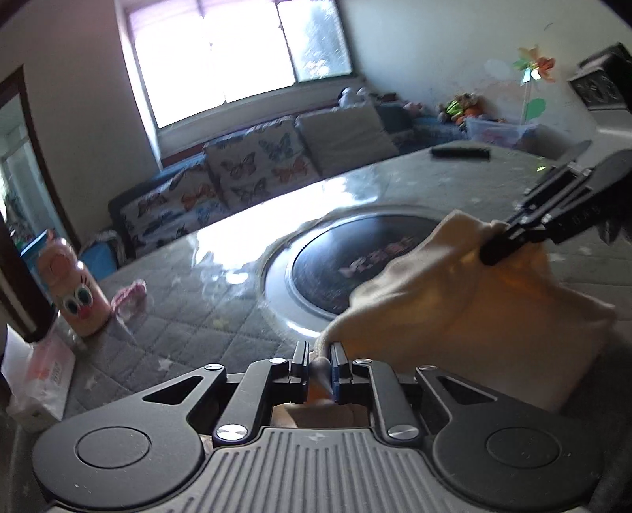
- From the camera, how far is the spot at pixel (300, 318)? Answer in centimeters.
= 29.1
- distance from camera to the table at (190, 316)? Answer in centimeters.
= 34.0
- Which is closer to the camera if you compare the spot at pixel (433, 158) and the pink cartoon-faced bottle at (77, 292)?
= pink cartoon-faced bottle at (77, 292)
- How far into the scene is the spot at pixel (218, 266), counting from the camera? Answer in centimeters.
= 43.3
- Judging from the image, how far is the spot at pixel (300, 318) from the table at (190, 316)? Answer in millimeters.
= 150
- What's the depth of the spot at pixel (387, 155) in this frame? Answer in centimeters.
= 193.0
